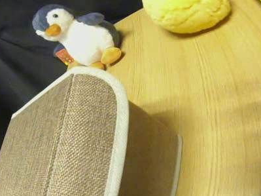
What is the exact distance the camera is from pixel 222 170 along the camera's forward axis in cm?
23.6

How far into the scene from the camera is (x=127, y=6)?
0.655 m

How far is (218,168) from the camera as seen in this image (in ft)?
0.790

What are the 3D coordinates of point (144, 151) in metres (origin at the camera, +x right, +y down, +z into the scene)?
(0.014, 0.057, 0.200)

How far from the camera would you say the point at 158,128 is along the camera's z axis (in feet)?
0.770

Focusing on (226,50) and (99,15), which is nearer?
(226,50)

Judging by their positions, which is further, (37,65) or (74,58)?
(37,65)

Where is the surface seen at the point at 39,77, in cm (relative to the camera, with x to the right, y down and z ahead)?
(-40.9, -12.1, 93.6)

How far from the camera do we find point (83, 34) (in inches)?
18.69

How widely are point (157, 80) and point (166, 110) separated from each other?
77 millimetres

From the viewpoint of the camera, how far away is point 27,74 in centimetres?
90.0

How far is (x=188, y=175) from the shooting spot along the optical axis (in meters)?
0.261

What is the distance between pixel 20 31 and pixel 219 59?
2.751 ft

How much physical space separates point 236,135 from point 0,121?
33.87 inches

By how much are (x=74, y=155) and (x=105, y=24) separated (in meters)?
0.438

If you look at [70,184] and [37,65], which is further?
[37,65]

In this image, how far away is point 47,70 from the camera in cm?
95.3

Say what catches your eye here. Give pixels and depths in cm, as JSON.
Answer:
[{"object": "wooden table", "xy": [224, 89], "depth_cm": 29.6}]
